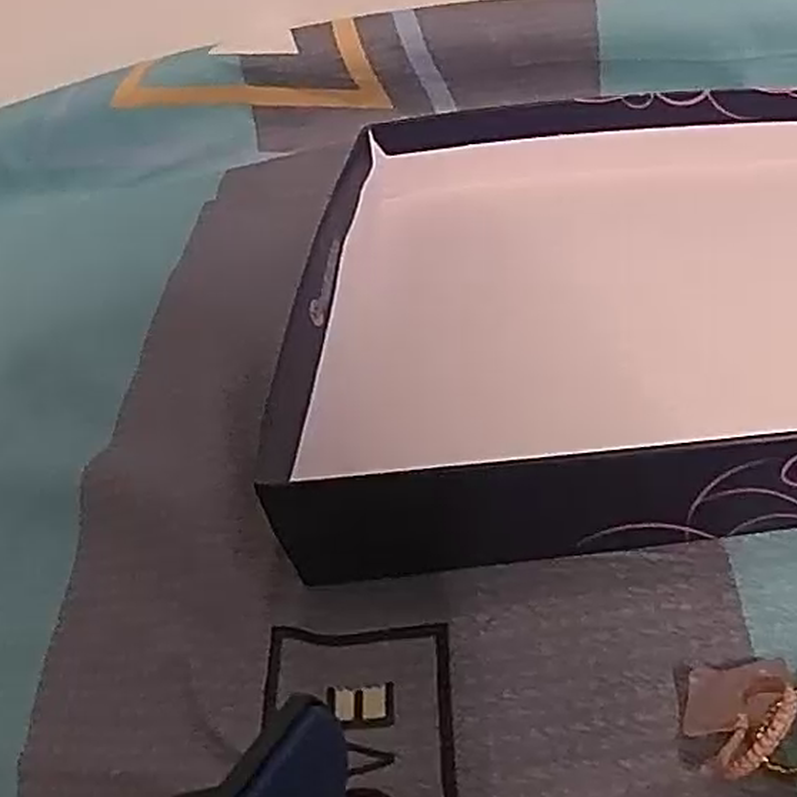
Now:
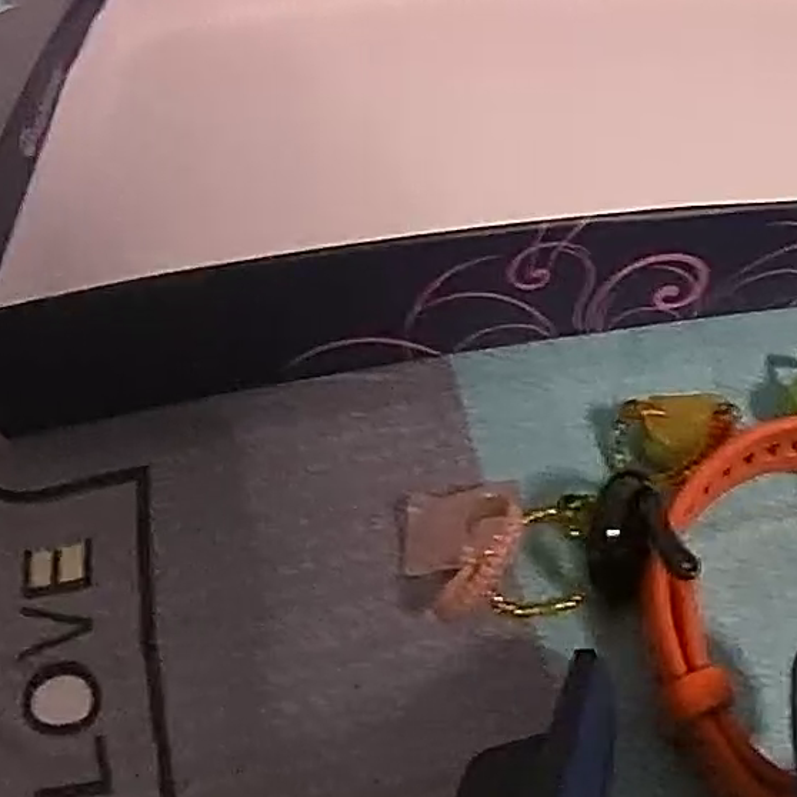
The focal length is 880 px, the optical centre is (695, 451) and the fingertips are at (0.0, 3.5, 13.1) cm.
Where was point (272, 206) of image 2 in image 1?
[558, 391]
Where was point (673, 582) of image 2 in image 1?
out of view
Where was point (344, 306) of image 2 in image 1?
[635, 499]
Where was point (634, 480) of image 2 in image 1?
out of view
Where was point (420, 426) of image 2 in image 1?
[698, 603]
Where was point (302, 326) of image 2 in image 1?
[595, 514]
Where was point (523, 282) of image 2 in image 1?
[793, 480]
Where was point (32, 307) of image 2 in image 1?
[347, 481]
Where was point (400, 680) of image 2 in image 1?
out of view
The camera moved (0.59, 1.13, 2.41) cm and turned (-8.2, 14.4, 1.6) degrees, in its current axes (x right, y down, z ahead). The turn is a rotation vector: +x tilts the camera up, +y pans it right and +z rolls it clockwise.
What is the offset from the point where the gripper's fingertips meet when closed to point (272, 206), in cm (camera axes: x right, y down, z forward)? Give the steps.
Same point in image 1: (558, 391)
Lens distortion: too large to triangulate
Depth: about 18.5 cm
Right of the camera: about -10.0 cm
Down from the camera: about -5.8 cm
From the fingertips = (right, down, depth) - fingertips = (-10.0, -5.8, 18.5) - (0.0, 3.5, 13.1) = (-10.0, -9.3, 5.4) cm
Between the fingers? no
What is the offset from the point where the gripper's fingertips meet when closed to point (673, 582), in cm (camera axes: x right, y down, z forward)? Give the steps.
Same point in image 1: out of view, so can't triangulate
Depth: about 12.9 cm
Right of the camera = (x - centre x) * depth / focal length = (673 - 695) * 12.9 / 880 = -0.3 cm
Down from the camera = (y - centre y) * depth / focal length = (582 - 451) * 12.9 / 880 = 1.9 cm
From the fingertips = (right, down, depth) - fingertips = (-0.3, 1.9, 12.9) - (0.0, 3.5, 13.1) = (-0.3, -1.6, -0.2) cm
Between the fingers? maybe
